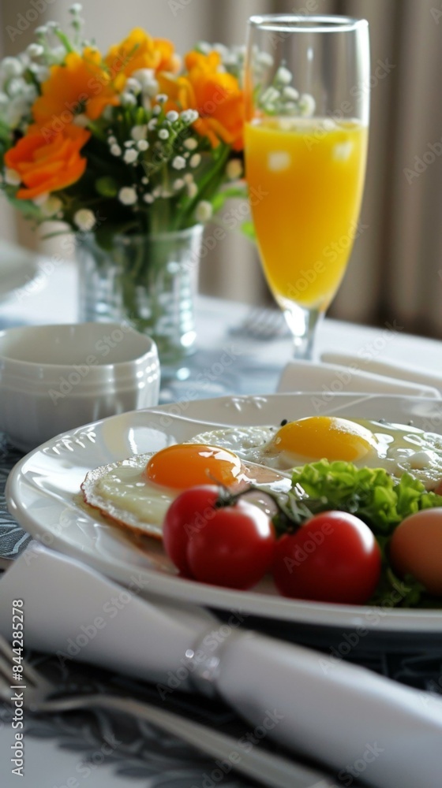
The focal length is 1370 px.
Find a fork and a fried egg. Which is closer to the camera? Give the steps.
Fork: at (262, 325), depth ≈ 96.7 cm
Fried egg: at (168, 477), depth ≈ 62.9 cm
Depths: 62.9 < 96.7
Answer: fried egg
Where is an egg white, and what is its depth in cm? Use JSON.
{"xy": [155, 499], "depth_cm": 61.7}
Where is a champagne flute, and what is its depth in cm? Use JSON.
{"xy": [306, 156], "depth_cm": 83.7}
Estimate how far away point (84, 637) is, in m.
0.54
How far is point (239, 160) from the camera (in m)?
0.86
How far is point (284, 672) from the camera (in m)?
0.50
